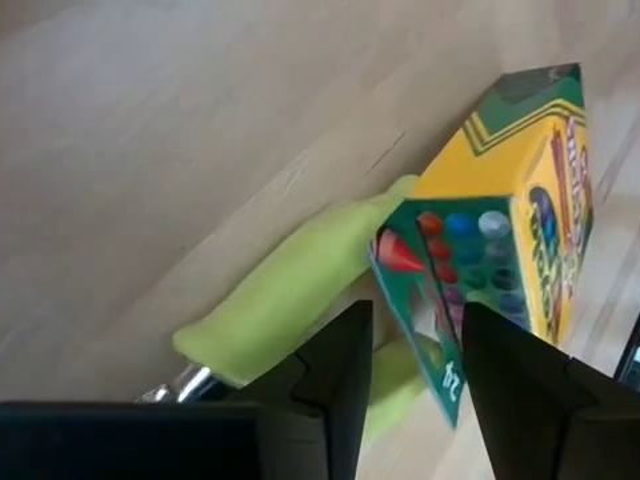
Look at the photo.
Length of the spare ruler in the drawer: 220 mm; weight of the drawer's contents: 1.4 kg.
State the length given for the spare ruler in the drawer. The spare ruler's length is given as 220 mm.
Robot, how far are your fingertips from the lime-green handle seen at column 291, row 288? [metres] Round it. ~0.03 meters
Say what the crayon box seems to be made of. It seems to be made of thin printed cardboard.
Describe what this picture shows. A yellow and green crayon box lies on a pale surface against a lime-green object with a shiny metal part, with two black gripper fingers in the foreground.
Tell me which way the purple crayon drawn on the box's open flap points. The pointed crayon drawn on the flap is red, not purple, and its tip points to the right.
